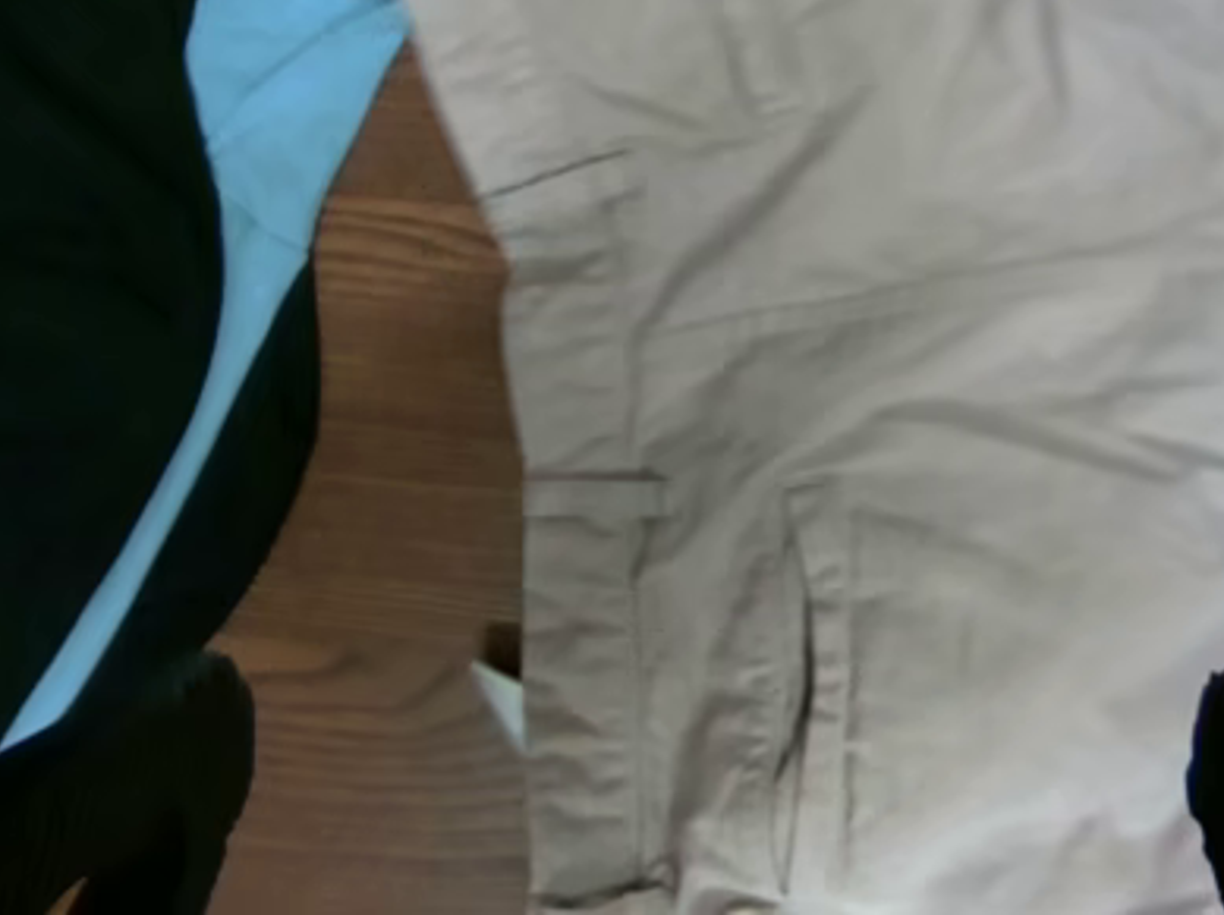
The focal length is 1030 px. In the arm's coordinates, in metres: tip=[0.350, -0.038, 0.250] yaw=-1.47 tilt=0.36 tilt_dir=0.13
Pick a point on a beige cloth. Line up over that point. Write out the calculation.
Beige cloth: pixel (1033, 114)
Spot straight below the gripper: (736, 374)
Offset right in the image ≈ 0.098 m
Offset up in the image ≈ 0.089 m
Image right, in the arm's axes = (cos(yaw), sin(yaw)) = (cos(-1.47), sin(-1.47)) = (0.101, -0.995)
Image up, in the arm's axes = (-sin(yaw), cos(yaw)) = (0.995, 0.101)
Move = offset right × image right + offset up × image up = 0.098 × (0.101, -0.995) + 0.089 × (0.995, 0.101) = (0.098, -0.089) m
Goal = tip + move = (0.350, -0.038) + (0.098, -0.089) = (0.448, -0.127) m
Distance to move = √(0.098² + (-0.089)²) = 0.132 m
Already lined up (within 0.02 m)? 0.132 ≥ 0.02, so no
